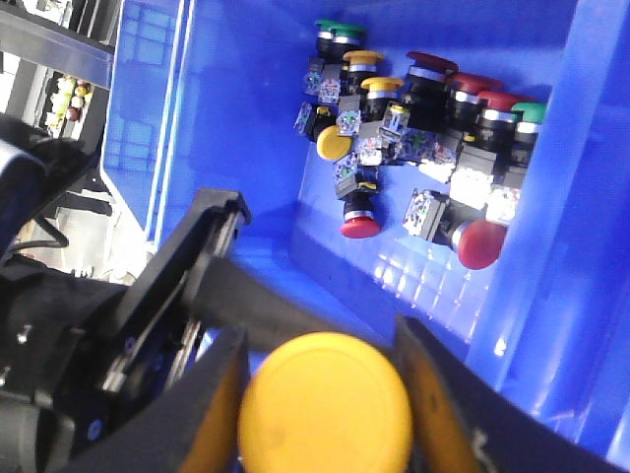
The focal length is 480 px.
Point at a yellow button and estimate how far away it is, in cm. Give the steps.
Position in the image: (325, 408)
Endpoints: (243, 403), (409, 403)
Apparent span = 409 - 243 = 166 px
Actual span ≈ 3.4 cm
Depth = focal length × actual span / apparent span = 480 × 3.4 / 166 = 9.8 cm
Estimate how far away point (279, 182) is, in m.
0.576
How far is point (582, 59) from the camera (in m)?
0.141
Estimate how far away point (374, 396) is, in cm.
10.1
